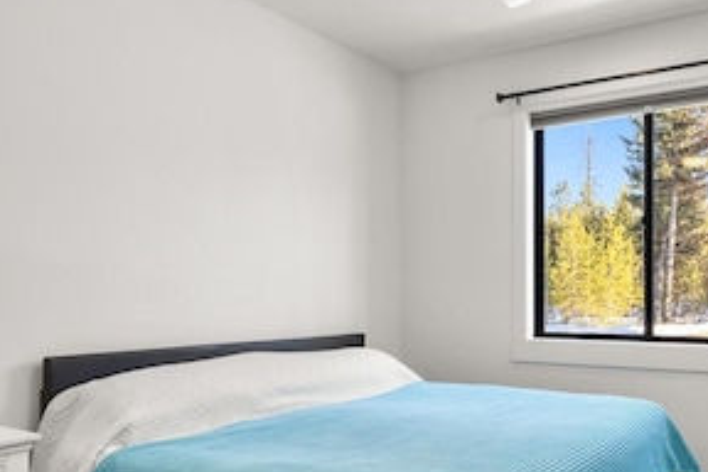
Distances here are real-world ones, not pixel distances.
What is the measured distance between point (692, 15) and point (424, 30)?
4.83 feet

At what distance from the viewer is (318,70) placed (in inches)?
164

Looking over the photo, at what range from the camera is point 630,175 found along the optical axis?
3900mm

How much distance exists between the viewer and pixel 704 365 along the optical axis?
334 centimetres

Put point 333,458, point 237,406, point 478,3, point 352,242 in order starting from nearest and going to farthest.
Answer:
point 333,458 → point 237,406 → point 478,3 → point 352,242

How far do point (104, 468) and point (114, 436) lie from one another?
0.12m

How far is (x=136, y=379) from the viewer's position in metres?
2.70

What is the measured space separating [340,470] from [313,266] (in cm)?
218

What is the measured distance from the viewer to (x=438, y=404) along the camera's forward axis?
3.00 metres

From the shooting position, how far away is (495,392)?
3265 mm

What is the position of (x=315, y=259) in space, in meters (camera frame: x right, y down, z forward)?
(-0.20, 0.15, 4.07)

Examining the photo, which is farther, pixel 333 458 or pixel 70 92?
pixel 70 92

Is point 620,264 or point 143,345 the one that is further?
point 620,264

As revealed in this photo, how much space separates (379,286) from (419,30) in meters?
1.60

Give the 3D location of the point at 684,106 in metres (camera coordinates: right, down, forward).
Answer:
(1.83, -0.71, 3.61)

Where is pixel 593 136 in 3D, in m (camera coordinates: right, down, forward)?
(1.49, -0.61, 4.07)

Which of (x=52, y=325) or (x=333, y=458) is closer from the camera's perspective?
(x=333, y=458)

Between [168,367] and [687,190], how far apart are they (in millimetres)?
2868

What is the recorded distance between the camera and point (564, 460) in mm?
1994

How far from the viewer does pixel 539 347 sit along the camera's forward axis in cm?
395

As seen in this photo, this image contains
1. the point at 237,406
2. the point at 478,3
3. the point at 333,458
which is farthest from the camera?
the point at 478,3

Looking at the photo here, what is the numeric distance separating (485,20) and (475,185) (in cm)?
100

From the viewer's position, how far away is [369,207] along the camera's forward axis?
448 cm
